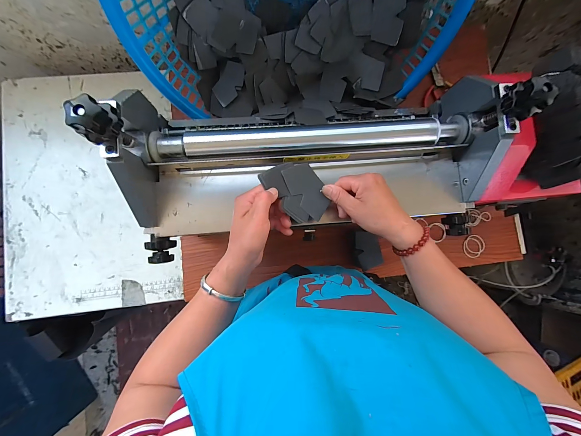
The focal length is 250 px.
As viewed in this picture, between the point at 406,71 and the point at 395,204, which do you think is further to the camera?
the point at 406,71

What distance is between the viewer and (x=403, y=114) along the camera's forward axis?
0.476 meters

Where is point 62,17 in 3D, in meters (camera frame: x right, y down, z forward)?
(-0.481, -0.423, 0.532)

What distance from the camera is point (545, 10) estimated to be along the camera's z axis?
2.283 feet

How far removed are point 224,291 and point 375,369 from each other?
0.195 m

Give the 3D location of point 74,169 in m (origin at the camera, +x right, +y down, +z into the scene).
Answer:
(-0.490, -0.111, 0.573)

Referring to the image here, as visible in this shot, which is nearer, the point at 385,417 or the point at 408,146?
the point at 385,417

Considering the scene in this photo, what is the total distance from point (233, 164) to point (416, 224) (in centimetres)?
27.1

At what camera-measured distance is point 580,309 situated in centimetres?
94.5

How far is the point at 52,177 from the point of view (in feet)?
1.861

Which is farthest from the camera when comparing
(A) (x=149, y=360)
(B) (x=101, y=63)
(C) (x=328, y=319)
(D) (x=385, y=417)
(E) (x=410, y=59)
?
(B) (x=101, y=63)

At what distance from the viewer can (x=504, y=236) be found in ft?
2.061

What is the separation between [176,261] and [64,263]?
9.38 inches

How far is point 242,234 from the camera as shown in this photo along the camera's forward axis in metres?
0.306

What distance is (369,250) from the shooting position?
1.763ft

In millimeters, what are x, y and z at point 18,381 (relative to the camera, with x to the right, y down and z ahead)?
(-1011, 609, 937)

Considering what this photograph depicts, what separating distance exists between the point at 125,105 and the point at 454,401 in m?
0.443

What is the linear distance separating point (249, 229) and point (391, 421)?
0.218 meters

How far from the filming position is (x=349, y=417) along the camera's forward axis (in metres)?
0.154

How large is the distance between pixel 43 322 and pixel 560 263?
154.6 cm

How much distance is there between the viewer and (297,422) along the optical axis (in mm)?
146

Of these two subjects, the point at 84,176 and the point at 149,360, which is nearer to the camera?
the point at 149,360

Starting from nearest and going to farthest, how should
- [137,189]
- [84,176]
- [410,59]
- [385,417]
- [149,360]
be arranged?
[385,417]
[149,360]
[137,189]
[410,59]
[84,176]
